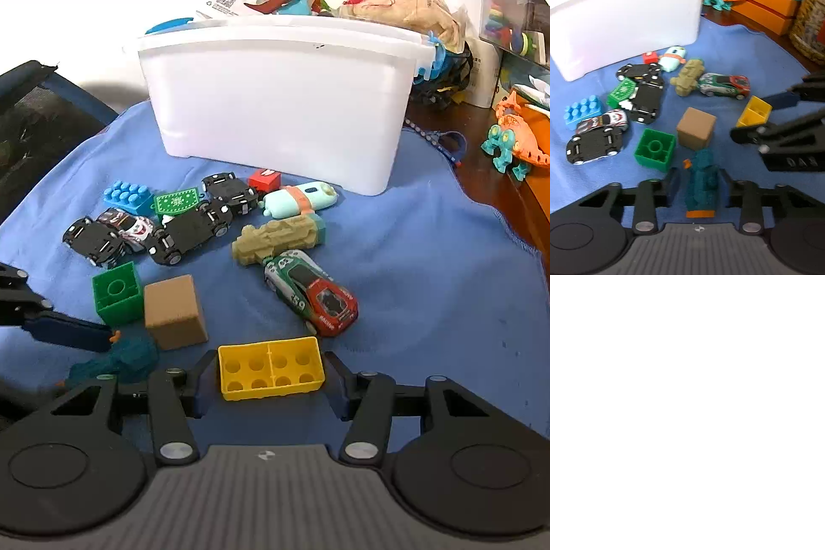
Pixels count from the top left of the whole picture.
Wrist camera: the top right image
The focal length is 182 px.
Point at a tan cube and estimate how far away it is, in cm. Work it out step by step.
Position in the image: (696, 128)
Edges: (688, 148), (702, 111)
Size in pixels = sqrt((702 - 688)**2 + (148 - 111)**2) = 40 px
Physical size ~ 3.8 cm
Depth = focal length * physical size / size in pixels = 182 * 3.8 / 40 = 17.3 cm
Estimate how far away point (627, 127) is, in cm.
18.5
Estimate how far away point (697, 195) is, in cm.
13.0
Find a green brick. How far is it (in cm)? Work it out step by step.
Position in the image: (655, 149)
Edges: (650, 168), (660, 131)
Size in pixels = sqrt((660 - 650)**2 + (168 - 131)**2) = 38 px
Physical size ~ 3.5 cm
Depth = focal length * physical size / size in pixels = 182 * 3.5 / 38 = 16.8 cm
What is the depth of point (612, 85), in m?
0.220
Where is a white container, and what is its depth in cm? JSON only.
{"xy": [629, 15], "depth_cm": 18.9}
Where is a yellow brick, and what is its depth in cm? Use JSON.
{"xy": [754, 112], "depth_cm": 17.4}
